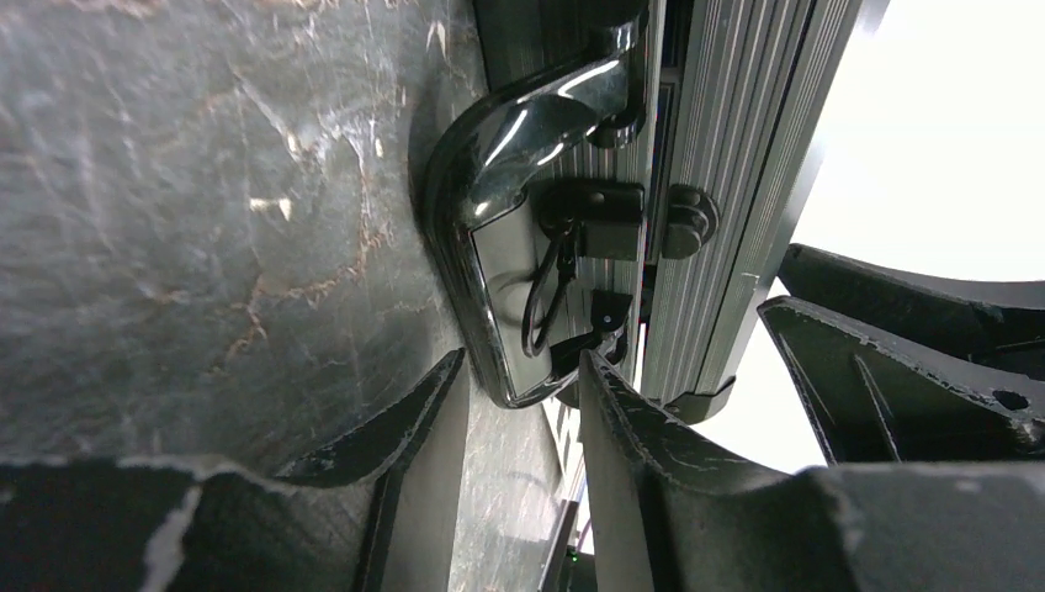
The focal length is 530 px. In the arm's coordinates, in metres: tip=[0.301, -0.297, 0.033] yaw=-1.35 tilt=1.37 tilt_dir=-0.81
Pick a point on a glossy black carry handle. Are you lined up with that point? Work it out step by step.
Glossy black carry handle: pixel (550, 110)
Going straight down, the gripper lands at: (437, 355)
Offset right in the picture ~ -0.002 m
Offset up in the picture ~ 0.067 m
Picture right, in the arm's axes = (cos(yaw), sin(yaw)) = (cos(-1.35), sin(-1.35)) = (0.219, -0.976)
Picture up, in the arm's axes = (-sin(yaw), cos(yaw)) = (0.976, 0.219)
Move = offset right * picture right + offset up * picture up = -0.002 * (0.219, -0.976) + 0.067 * (0.976, 0.219) = (0.065, 0.017) m
Goal = tip + move = (0.301, -0.297) + (0.065, 0.017) = (0.366, -0.280) m
Length of the move = sqrt(0.065**2 + 0.017**2) = 0.067 m
Lined up (within 0.02 m)? 0.067 >= 0.02, so no
